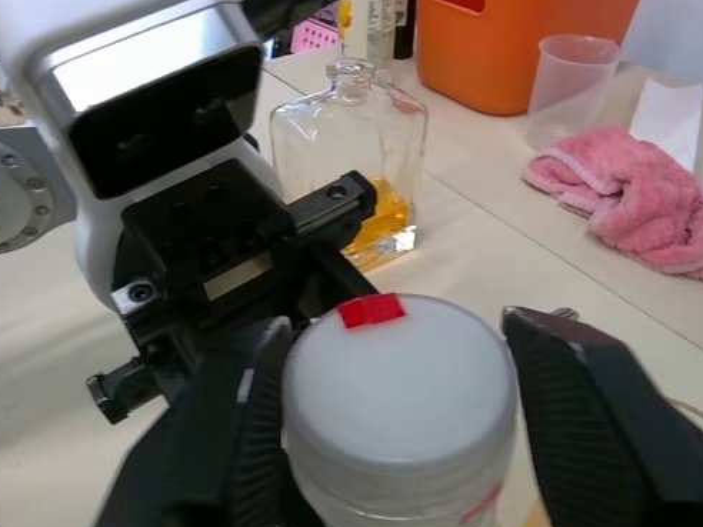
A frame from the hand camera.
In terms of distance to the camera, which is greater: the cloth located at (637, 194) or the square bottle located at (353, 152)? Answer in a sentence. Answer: It would be the cloth.
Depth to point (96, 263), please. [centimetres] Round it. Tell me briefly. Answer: Estimated at 15 cm.
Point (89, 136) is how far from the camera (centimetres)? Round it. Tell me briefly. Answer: Roughly 10 cm from the viewpoint.
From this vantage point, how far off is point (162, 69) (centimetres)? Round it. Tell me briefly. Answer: 9 cm, roughly.
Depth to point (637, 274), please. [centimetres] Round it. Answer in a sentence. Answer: I'd estimate 41 cm.
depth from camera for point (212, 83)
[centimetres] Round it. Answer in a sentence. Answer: I'd estimate 10 cm.
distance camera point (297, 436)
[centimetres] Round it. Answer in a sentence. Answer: I'd estimate 9 cm.
